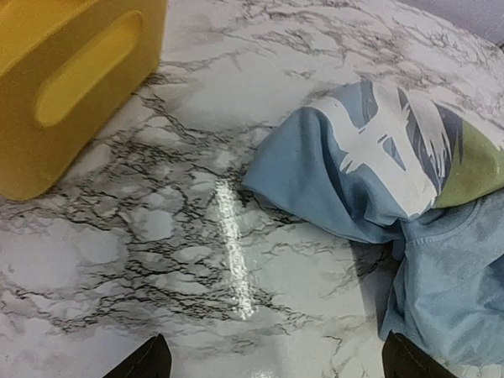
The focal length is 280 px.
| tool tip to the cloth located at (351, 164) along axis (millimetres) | 101 |
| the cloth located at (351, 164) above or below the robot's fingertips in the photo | above |
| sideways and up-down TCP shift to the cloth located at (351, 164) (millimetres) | right: 46; up: 41 |
